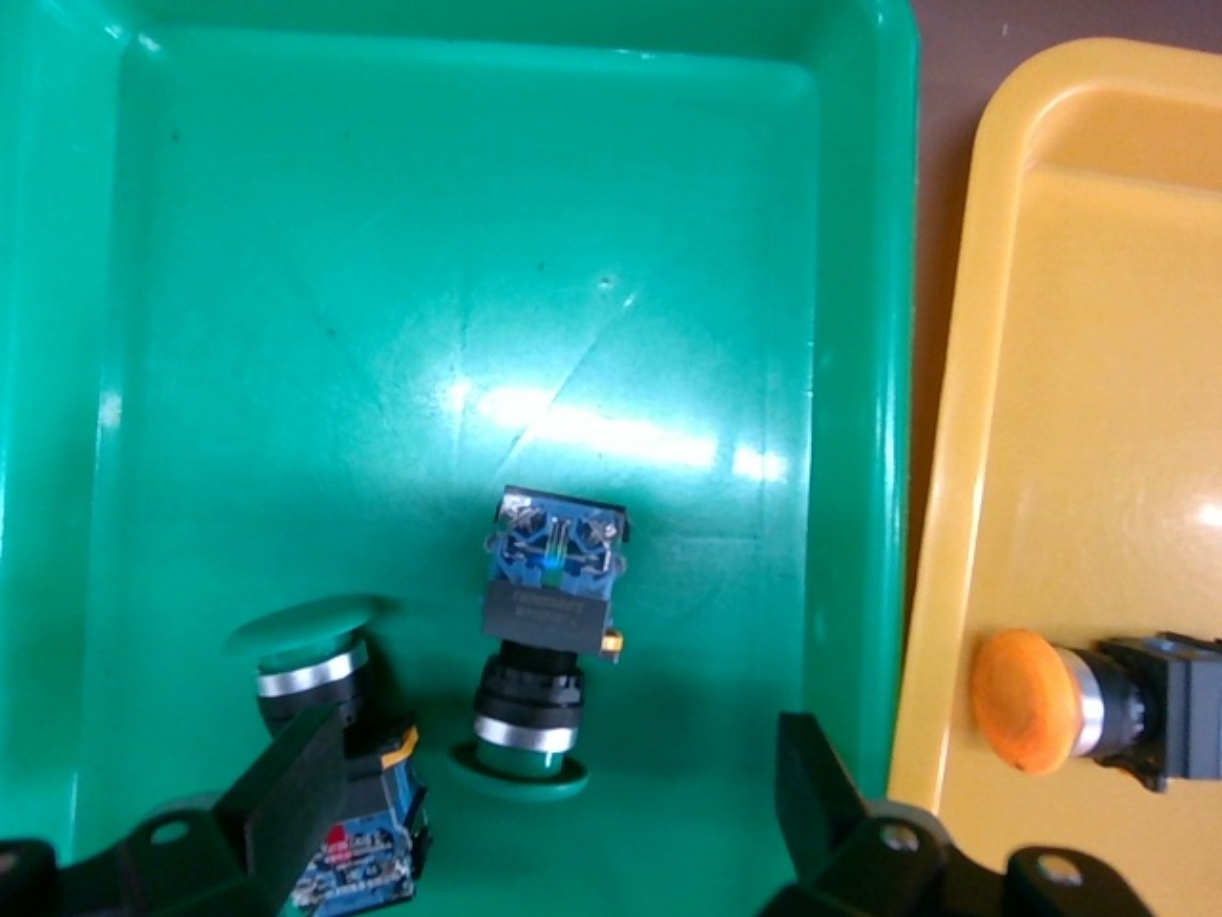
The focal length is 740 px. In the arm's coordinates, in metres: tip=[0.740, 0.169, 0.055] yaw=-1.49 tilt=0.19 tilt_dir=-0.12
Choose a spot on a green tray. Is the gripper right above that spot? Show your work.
Green tray: pixel (480, 287)
Going straight down, the gripper lands at: (569, 695)
Error right in the picture ~ -0.026 m
Error up in the picture ~ 0.115 m
Picture right, in the arm's axes = (cos(yaw), sin(yaw)) = (cos(-1.49), sin(-1.49)) = (0.081, -0.997)
Picture up, in the arm's axes = (-sin(yaw), cos(yaw)) = (0.997, 0.081)
Move = error right * picture right + error up * picture up = -0.026 * (0.081, -0.997) + 0.115 * (0.997, 0.081) = (0.113, 0.035) m
New position = tip + move = (0.740, 0.169) + (0.113, 0.035) = (0.853, 0.204) m
Length of the move = sqrt(0.113**2 + 0.035**2) = 0.118 m
Lined up (within 0.02 m)? 0.118 >= 0.02, so no
